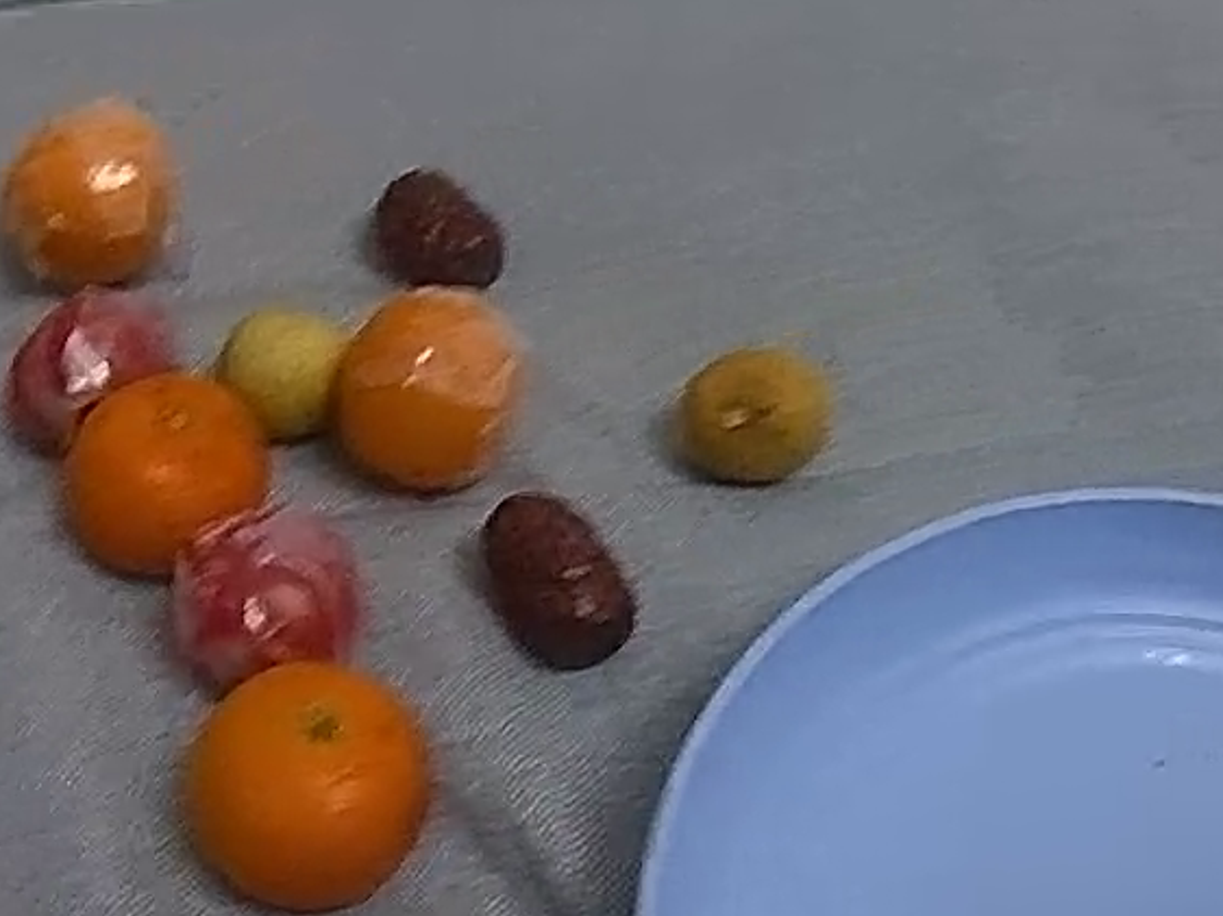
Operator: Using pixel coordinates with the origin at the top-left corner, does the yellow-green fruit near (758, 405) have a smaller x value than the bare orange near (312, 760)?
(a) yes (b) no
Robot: (b) no
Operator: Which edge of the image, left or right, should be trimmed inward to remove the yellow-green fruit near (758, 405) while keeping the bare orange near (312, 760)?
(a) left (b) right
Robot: (b) right
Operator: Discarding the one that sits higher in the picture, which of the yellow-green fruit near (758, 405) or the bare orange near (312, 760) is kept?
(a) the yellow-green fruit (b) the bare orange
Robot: (b) the bare orange
